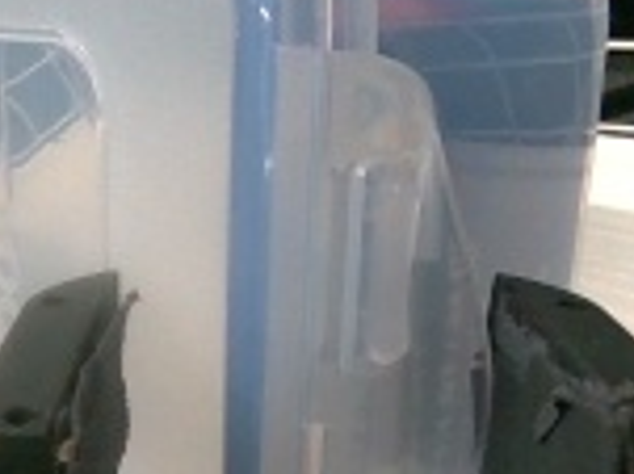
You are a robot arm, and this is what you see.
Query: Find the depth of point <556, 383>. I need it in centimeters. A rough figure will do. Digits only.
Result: 9
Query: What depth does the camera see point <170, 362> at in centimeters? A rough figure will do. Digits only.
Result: 9
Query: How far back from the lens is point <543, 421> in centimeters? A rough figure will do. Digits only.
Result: 9
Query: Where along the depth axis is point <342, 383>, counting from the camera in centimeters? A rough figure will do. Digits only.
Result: 9
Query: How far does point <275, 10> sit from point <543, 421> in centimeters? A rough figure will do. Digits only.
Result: 5
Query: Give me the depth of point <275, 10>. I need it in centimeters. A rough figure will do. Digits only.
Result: 8
